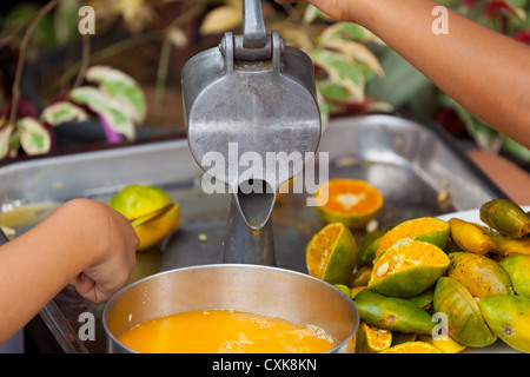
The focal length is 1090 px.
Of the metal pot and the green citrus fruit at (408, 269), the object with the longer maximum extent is the metal pot.
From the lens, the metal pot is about 79.9 cm away.
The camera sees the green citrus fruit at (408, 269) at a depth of 77.6 cm.
